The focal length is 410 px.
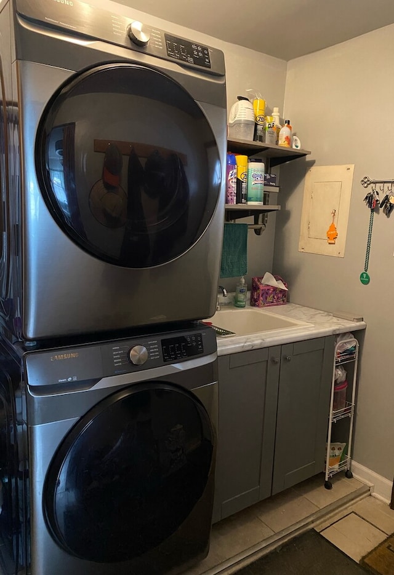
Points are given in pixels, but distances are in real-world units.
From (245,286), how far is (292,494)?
3.67 feet

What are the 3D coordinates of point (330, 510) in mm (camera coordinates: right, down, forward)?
(650, 1085, 1972)

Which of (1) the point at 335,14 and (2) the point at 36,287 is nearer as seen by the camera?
(2) the point at 36,287

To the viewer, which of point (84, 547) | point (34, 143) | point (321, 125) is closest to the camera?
point (34, 143)

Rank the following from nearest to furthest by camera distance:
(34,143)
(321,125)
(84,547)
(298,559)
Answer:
(34,143)
(84,547)
(298,559)
(321,125)

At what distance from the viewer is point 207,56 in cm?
123

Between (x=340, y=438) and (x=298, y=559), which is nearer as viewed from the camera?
(x=298, y=559)

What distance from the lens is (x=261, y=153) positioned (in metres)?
2.29

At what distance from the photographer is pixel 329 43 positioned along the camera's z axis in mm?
2146

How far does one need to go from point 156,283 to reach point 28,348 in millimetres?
394

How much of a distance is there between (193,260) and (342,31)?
1.57m

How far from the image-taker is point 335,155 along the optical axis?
7.23 feet

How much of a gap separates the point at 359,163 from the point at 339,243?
42 centimetres

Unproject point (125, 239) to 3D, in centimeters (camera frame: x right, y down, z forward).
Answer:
(-20, -13, 112)

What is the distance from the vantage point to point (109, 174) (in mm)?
1057

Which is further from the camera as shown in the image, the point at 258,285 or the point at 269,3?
the point at 258,285

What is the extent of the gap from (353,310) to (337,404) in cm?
51

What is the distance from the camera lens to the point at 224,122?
1264 millimetres

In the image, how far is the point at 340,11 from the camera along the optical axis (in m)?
1.82

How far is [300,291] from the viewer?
2465mm

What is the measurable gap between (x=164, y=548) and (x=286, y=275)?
1.65 metres

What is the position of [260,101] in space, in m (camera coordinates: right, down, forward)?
(0.32, -0.96, 2.08)

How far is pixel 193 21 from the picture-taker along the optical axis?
1954 millimetres
